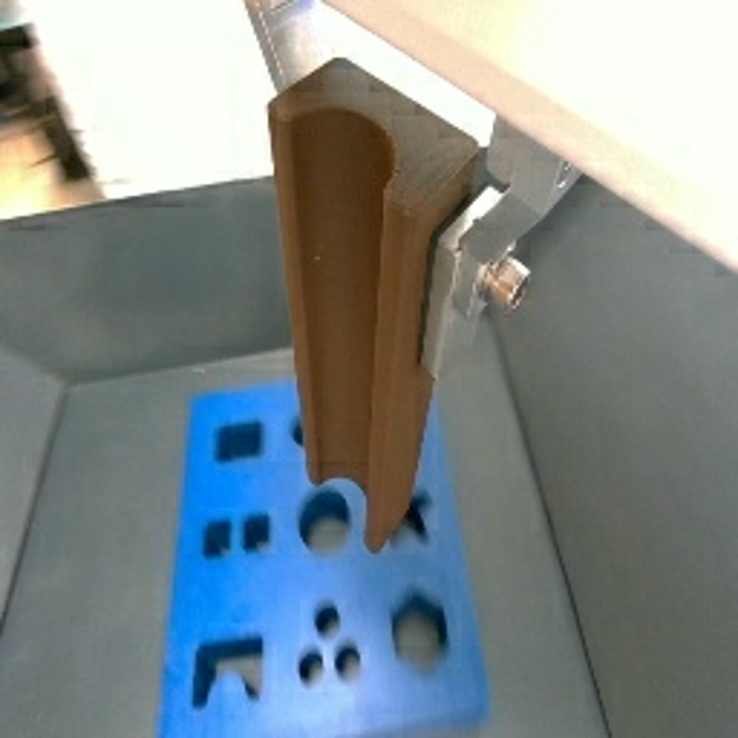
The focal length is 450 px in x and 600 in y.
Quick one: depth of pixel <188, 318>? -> Looks like 48.1 cm.
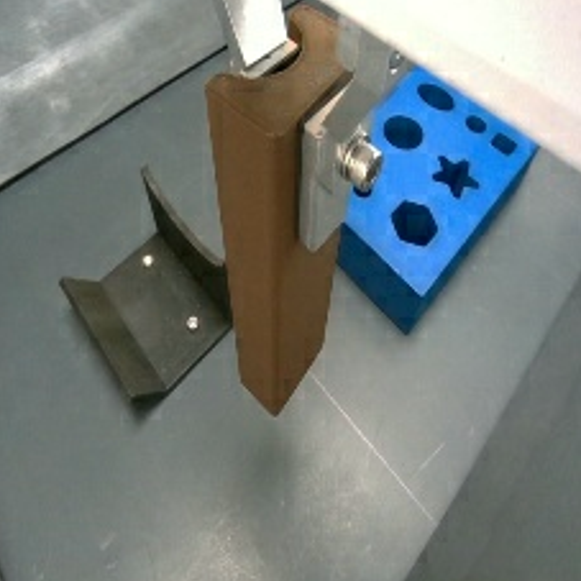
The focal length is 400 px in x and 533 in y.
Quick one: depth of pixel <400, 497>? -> Looks like 31.6 cm.
